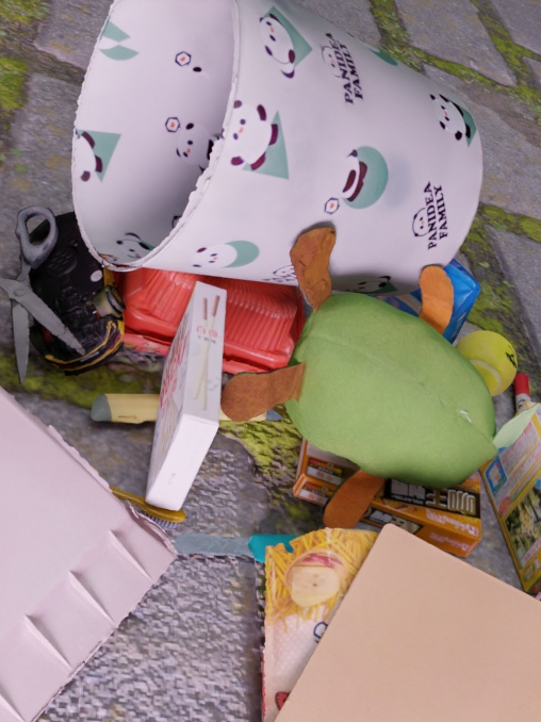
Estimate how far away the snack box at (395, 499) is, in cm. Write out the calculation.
Opposite edges: (292, 486), (482, 523)
Real size across the line of sight ~ 15.5 cm
Apparent size = sqrt((482 - 292)**2 + (523 - 486)**2) = 194 px
Focal length ~ 980 px
Depth = focal length * real size / apparent size = 980 * 15.5 / 194 = 78.3 cm
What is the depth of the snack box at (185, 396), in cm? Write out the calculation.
Opposite edges: (206, 283), (175, 509)
Real size across the line of sight ~ 16.2 cm
Apparent size = sqrt((206 - 175)**2 + (509 - 283)**2) = 228 px
Depth = focal length * real size / apparent size = 980 * 16.2 / 228 = 69.6 cm
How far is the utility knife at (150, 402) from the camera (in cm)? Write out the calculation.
Opposite edges: (91, 411), (276, 411)
Real size across the line of sight ~ 14.3 cm
Apparent size = 276 - 91 = 185 px
Depth = focal length * real size / apparent size = 980 * 14.3 / 185 = 75.8 cm
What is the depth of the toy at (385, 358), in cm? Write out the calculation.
Opposite edges: (295, 239), (492, 458)
Real size across the line of sight ~ 22.1 cm
Apparent size = sqrt((492 - 295)**2 + (458 - 239)**2) = 295 px
Depth = focal length * real size / apparent size = 980 * 22.1 / 295 = 73.4 cm
